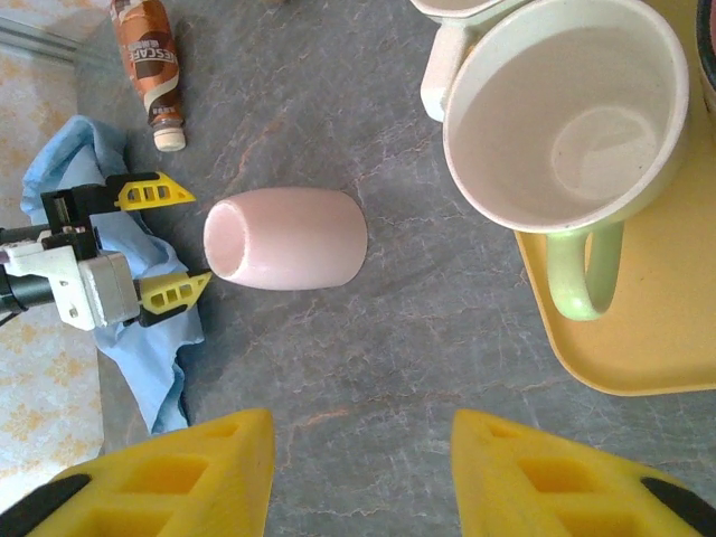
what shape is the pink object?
a rounded cylinder, like a barrel
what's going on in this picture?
a robot gripper looks down on a dark grey marbled surface with mugs by a yellow tray, a pink cup-like object on its side, a bottle, and a second gripper over a blue cloth.
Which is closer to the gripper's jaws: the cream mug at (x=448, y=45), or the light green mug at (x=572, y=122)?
cream mug
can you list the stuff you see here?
mugs, a yellow tray, a pink cup-like object, a nescafe bottle, a blue cloth and yellow-fingered grippers.
